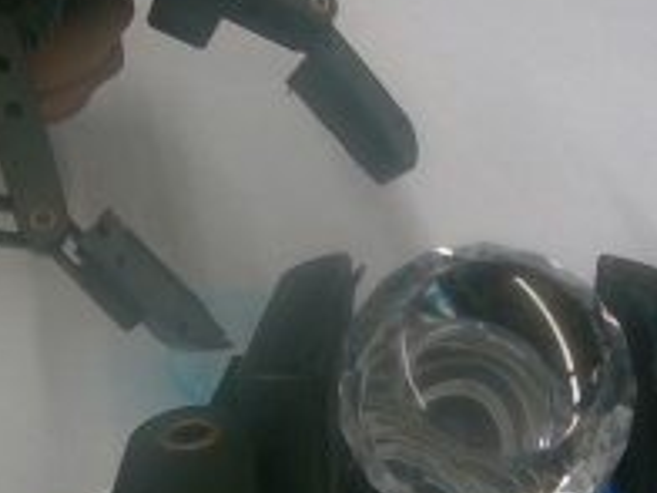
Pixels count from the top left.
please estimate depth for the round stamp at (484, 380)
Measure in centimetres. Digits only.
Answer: 8.6
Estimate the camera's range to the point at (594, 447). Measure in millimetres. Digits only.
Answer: 79
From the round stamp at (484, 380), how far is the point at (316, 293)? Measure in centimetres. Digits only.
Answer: 2.5
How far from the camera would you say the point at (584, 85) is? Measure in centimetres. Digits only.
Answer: 33.7
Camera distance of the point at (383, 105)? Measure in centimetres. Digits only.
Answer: 19.5
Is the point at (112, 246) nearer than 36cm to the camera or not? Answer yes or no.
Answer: yes
